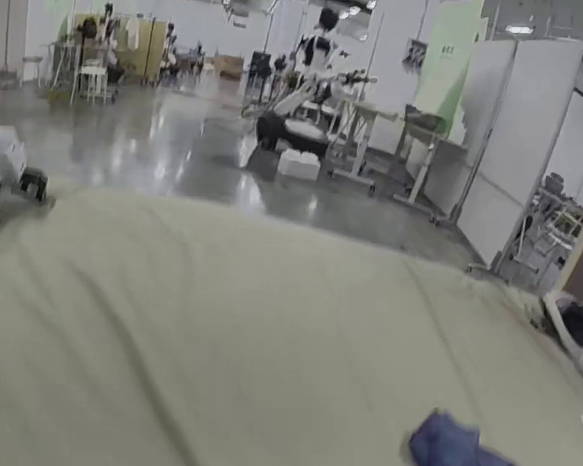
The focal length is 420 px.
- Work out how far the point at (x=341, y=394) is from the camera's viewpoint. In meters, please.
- 0.51 m
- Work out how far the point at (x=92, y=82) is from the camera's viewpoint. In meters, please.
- 4.81 m
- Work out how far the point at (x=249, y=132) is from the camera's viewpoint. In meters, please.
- 4.85 m
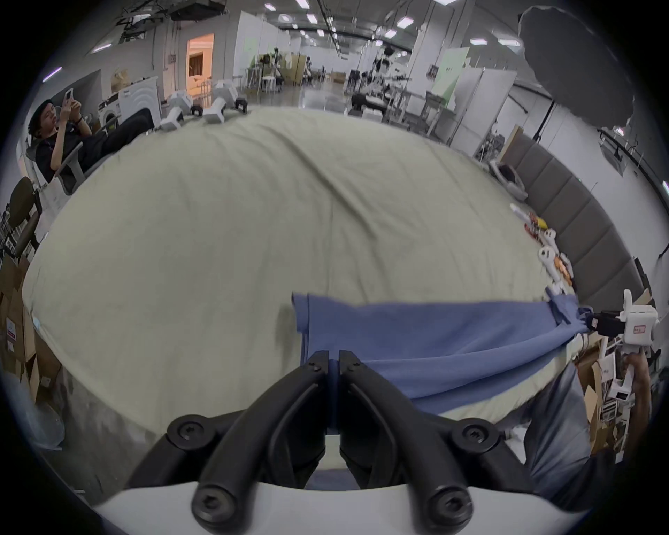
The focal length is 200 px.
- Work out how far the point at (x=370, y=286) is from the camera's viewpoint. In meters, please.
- 0.23 m
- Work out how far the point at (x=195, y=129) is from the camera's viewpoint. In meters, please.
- 0.48 m
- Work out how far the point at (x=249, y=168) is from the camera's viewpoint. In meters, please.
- 0.34 m
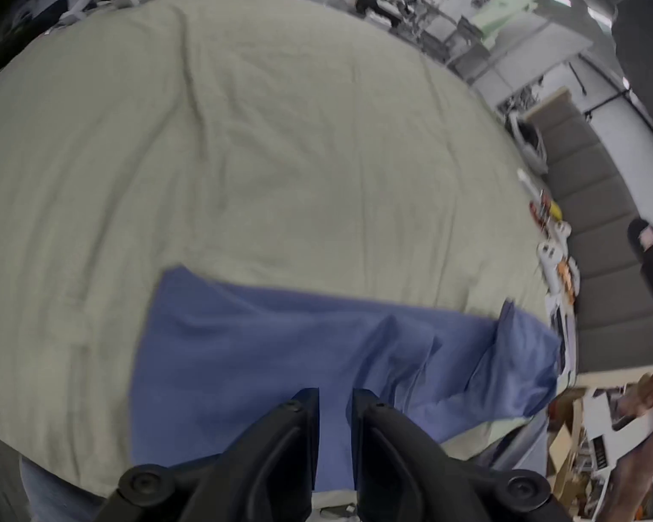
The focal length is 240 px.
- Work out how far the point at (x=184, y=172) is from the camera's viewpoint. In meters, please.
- 0.17 m
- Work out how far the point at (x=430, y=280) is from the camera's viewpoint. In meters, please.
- 0.23 m
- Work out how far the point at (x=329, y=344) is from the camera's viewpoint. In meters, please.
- 0.17 m
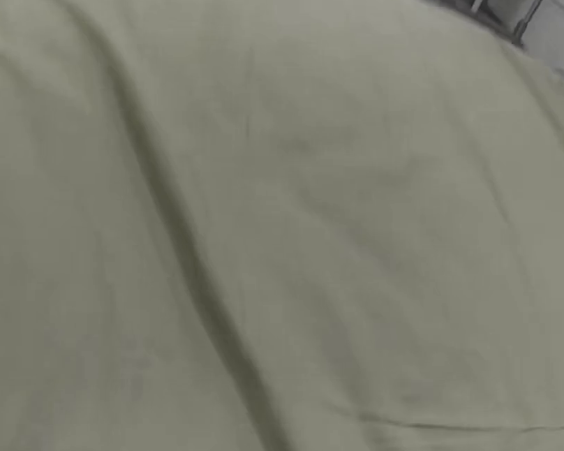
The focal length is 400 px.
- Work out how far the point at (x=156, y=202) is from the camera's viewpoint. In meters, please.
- 0.19 m
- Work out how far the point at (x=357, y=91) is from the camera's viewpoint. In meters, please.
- 0.33 m
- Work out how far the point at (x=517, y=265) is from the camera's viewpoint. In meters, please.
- 0.25 m
